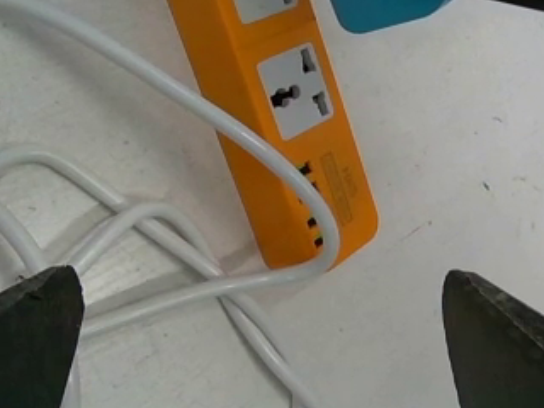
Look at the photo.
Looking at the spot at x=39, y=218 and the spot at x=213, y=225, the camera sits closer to the spot at x=39, y=218.
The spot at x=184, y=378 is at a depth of 11 inches.
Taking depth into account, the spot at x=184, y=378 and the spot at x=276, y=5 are 6 inches apart.
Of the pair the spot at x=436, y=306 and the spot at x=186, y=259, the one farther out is the spot at x=436, y=306.
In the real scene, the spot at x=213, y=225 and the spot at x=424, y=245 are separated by 6 inches, point to point.
